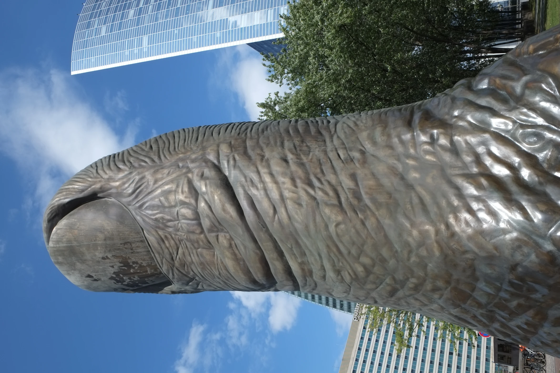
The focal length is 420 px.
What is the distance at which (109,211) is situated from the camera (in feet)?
8.43

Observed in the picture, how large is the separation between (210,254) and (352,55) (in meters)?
13.2

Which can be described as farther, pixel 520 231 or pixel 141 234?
pixel 141 234

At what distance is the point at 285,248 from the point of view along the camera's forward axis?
2258mm

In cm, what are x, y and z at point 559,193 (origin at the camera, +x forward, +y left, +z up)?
(163, -109, -3)

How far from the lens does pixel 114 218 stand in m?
2.55

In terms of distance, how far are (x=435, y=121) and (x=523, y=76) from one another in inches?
15.9

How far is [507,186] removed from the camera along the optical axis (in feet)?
5.70

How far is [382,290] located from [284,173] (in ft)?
2.66

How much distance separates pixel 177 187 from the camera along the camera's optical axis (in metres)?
2.40

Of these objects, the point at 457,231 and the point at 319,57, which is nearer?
the point at 457,231

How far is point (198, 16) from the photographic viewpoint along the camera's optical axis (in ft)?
174

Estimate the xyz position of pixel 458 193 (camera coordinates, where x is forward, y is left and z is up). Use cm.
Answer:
(184, -79, -3)

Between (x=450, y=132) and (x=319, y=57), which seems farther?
(x=319, y=57)

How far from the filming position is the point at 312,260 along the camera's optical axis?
2250 mm

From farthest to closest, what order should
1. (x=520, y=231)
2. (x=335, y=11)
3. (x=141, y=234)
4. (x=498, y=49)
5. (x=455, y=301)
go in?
(x=498, y=49), (x=335, y=11), (x=141, y=234), (x=455, y=301), (x=520, y=231)

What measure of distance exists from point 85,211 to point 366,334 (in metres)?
74.8

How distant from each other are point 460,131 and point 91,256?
2.22 metres

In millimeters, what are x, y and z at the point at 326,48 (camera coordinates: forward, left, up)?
(14484, -1602, 4785)

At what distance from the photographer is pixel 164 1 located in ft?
183

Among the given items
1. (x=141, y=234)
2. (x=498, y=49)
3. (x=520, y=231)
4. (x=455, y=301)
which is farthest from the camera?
(x=498, y=49)

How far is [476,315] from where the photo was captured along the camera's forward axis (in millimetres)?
2076

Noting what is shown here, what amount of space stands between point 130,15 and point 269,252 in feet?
210
